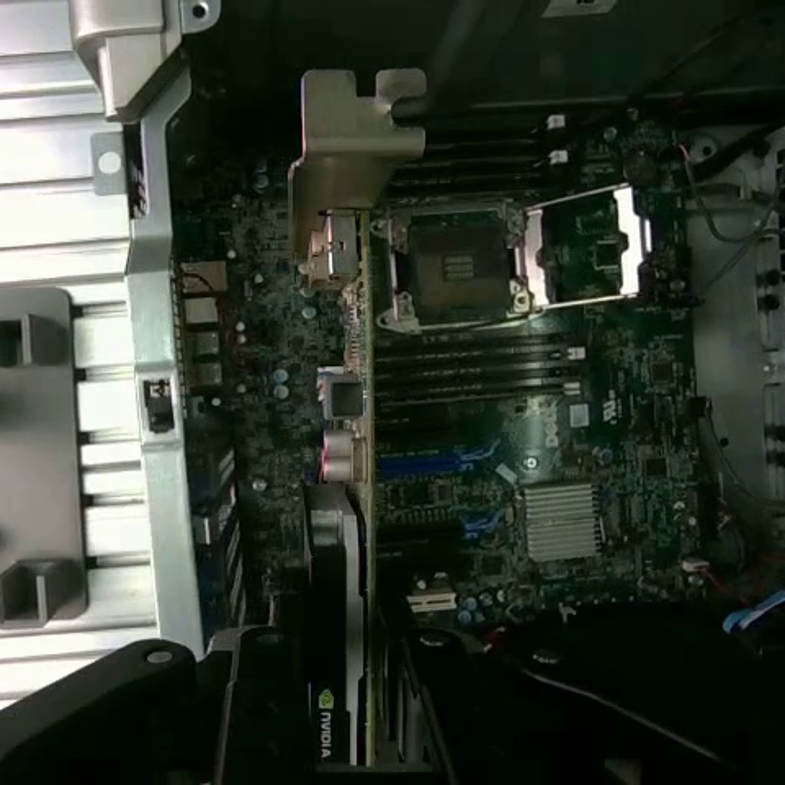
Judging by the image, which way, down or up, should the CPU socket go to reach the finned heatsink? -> Down.
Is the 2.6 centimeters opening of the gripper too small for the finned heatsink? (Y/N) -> Y.
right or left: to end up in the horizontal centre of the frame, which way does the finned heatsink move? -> Left.
